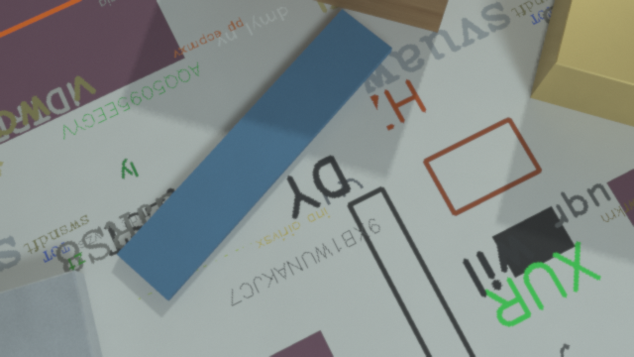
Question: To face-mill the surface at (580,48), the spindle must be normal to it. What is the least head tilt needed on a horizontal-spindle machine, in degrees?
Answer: 90

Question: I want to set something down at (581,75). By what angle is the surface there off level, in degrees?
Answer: 89

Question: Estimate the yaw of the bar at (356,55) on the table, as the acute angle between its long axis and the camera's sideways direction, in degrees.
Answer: 49

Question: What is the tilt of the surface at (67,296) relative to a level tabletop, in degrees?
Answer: 0

